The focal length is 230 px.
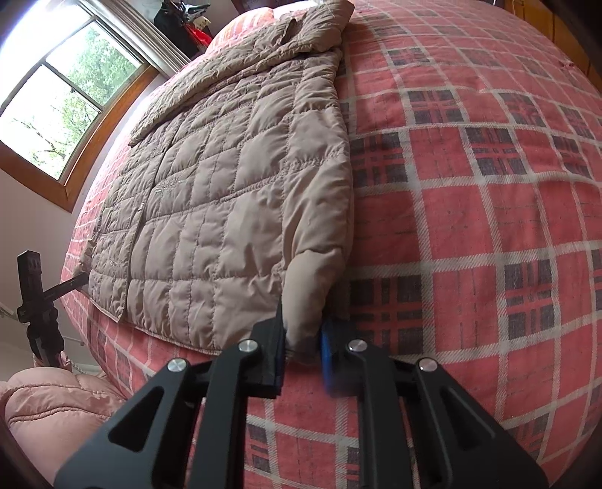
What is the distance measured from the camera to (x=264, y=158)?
0.16 m

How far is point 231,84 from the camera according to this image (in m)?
0.25

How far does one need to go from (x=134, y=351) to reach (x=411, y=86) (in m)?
0.39

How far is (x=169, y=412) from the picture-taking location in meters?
0.04

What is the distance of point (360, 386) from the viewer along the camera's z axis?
64 millimetres

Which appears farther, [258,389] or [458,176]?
[458,176]

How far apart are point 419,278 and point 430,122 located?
12.0 centimetres

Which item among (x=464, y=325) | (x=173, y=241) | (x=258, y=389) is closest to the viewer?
(x=258, y=389)

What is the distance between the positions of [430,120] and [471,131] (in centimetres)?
3.4

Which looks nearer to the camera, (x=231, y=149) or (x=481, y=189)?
(x=481, y=189)

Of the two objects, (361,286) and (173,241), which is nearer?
(361,286)

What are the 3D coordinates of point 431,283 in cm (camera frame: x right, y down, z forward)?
(6.9, 1.9, 11.0)

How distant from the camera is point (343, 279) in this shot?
0.429 ft

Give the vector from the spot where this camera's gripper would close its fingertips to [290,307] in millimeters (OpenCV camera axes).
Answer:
(-7, -10, -28)

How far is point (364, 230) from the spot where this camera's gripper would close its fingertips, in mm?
59

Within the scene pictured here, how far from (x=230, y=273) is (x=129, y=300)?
15.5 centimetres

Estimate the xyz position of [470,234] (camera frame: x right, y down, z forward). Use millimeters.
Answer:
(95, -8, 108)

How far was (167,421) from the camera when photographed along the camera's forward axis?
0.04 meters

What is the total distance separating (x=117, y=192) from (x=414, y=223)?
17.75 inches

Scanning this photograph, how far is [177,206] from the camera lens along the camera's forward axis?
19.1 cm

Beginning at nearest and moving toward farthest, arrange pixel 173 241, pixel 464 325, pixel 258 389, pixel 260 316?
1. pixel 258 389
2. pixel 464 325
3. pixel 260 316
4. pixel 173 241

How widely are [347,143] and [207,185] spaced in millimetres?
118

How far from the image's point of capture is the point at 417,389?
0.06 m

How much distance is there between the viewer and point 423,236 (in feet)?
0.39

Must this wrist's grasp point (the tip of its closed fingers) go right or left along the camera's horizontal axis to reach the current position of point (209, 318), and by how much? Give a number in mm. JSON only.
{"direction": "left", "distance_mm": 64}

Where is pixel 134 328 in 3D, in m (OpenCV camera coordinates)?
(-0.191, 0.091, 0.201)

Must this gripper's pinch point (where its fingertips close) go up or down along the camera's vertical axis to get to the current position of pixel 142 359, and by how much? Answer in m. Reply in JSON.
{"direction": "down", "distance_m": 0.080}
